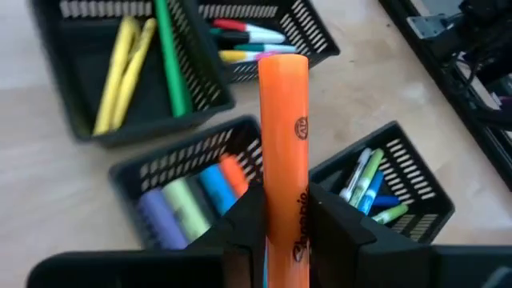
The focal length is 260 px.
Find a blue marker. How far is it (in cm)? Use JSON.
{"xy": [218, 187], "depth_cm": 20.4}
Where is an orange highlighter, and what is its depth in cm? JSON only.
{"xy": [283, 68], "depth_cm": 8.2}
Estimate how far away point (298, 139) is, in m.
0.086
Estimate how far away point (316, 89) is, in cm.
33.1
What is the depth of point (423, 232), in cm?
24.8
